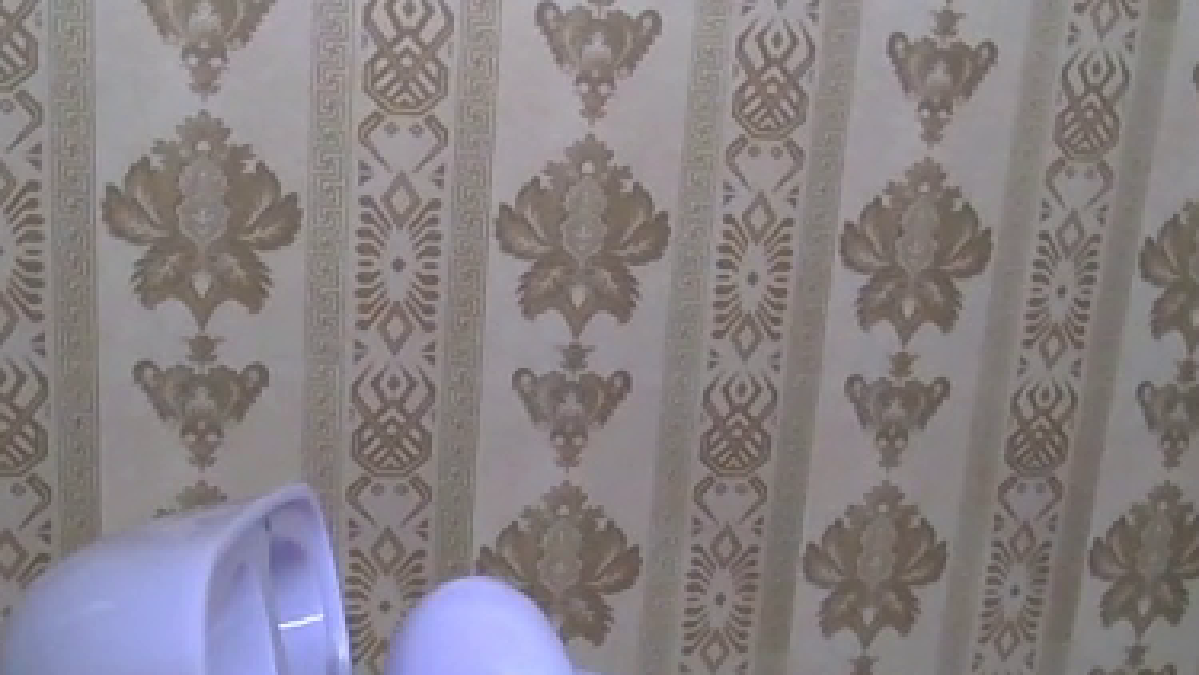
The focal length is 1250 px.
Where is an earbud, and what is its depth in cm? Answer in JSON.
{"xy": [474, 663], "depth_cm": 8.1}
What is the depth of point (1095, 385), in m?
0.54
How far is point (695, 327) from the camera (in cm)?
49.6
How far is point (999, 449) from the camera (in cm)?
53.8
